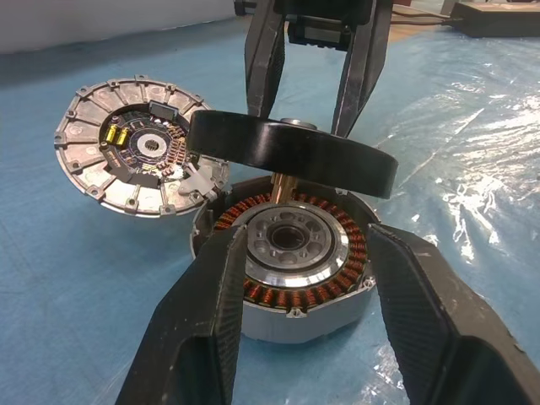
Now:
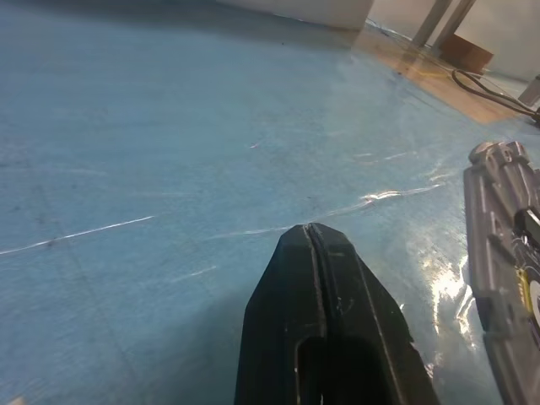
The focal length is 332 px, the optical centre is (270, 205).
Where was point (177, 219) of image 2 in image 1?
[54, 176]
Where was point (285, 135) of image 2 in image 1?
hidden
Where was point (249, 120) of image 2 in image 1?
hidden
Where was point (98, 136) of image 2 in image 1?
[18, 150]
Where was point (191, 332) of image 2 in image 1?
[47, 215]
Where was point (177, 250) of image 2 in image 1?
[50, 188]
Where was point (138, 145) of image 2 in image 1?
[42, 148]
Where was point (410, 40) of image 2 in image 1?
out of view
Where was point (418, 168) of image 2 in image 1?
hidden
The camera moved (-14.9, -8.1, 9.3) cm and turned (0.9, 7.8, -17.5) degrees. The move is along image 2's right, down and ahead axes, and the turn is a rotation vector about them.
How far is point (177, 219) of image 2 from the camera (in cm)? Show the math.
Match in image 1: (54, 176)
Lens distortion: small
Without the rotation = (54, 176) rotated by (-0.9, -7.8, 17.5) degrees = (5, 101)
Shift in x = 5 − 177 = -172 px
Pixels from centre = 5 − 270 = -265 px
Depth = (focal length × move right − pixels from centre × move ahead) / shift = (332 × (-14.9) − (-265) × 9.3) / (-172) = (-4946.8 − (-2464.5)) / (-172) = -2482.3 / (-172) = 14.4 cm
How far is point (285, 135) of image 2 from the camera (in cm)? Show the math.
Match in image 1: hidden, so can't triangulate
Estimated depth ≈ 23.5 cm
